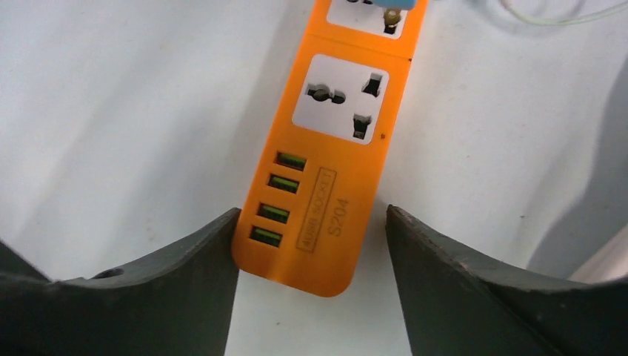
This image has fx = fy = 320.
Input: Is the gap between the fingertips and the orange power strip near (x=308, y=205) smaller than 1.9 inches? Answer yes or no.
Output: yes
